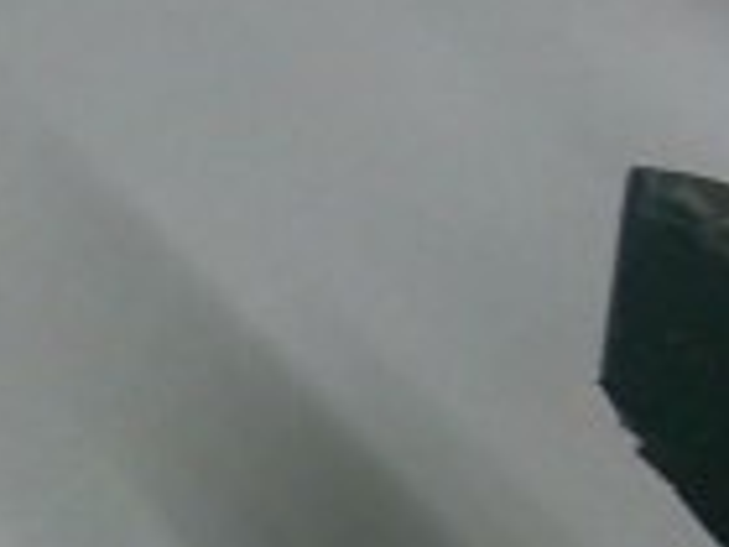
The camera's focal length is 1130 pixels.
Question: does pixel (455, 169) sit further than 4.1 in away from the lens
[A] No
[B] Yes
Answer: B

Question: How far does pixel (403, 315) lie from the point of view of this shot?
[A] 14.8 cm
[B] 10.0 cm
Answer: A

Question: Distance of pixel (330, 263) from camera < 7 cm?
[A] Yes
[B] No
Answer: B

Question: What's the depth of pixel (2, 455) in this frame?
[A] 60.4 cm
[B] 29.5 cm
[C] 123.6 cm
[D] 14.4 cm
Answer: D

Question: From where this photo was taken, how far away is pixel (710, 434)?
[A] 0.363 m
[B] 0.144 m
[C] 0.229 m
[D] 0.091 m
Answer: D

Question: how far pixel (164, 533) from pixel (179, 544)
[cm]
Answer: 0.2 cm

